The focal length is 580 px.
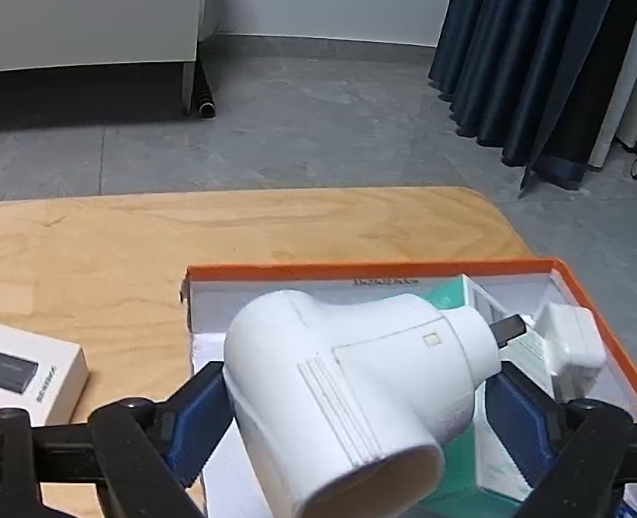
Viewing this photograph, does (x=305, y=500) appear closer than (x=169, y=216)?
Yes

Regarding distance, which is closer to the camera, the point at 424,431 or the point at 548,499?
the point at 548,499

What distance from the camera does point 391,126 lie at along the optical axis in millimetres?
1395

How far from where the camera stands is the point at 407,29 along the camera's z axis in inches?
64.38

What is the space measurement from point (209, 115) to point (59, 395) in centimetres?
112.5

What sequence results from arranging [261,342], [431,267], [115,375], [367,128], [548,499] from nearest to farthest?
[548,499]
[261,342]
[115,375]
[431,267]
[367,128]

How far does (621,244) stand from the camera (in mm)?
1148

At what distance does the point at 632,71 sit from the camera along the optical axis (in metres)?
1.194

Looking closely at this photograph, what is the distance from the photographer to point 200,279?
0.958ft

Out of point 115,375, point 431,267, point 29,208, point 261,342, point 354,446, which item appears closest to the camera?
point 354,446

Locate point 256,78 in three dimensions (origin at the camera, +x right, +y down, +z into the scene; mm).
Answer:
(-169, -479, 1488)

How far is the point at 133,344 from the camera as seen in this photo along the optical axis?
1.009 feet

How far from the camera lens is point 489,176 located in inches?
50.20

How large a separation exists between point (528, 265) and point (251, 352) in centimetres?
25.6

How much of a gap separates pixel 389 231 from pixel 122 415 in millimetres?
338

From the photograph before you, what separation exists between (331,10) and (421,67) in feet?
1.139

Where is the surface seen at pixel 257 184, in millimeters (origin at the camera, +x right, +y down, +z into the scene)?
(-118, -144, 1118)

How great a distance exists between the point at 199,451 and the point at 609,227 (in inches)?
50.61

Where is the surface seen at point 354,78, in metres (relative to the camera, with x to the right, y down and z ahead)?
(0.097, -0.509, 1.579)

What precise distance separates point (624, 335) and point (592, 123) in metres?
0.511

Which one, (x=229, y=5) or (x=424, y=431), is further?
(x=229, y=5)

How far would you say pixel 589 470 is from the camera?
75 millimetres

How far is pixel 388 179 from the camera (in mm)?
1204
